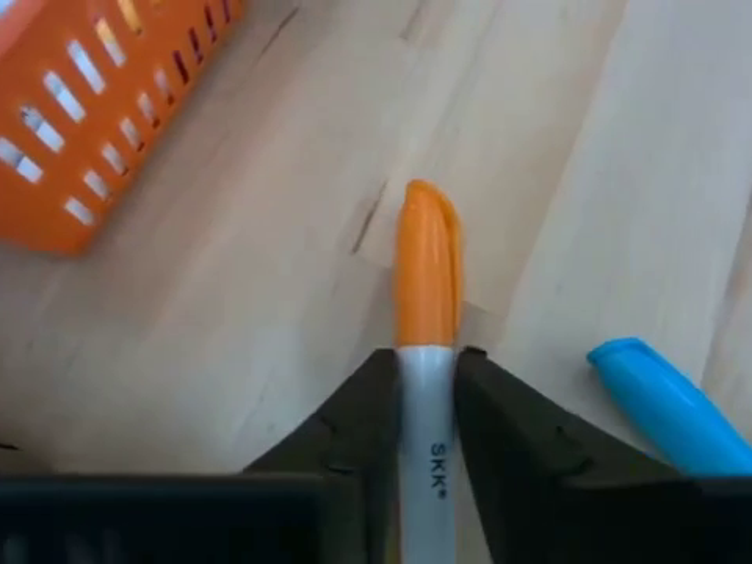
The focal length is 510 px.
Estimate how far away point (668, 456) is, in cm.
10.2
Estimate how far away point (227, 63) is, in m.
0.139
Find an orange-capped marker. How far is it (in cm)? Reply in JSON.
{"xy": [428, 268], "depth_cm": 10.6}
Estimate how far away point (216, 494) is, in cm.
3.5
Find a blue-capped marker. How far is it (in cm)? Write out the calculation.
Pixel: (669, 409)
Endpoints: (650, 444), (703, 392)
Size in pixels = sqrt((703 - 650)**2 + (444 - 392)**2) = 74 px
Real size ~ 1.5 cm
Distance from the camera = focal length * real size / size in pixels = 510 * 1.5 / 74 = 10.3 cm
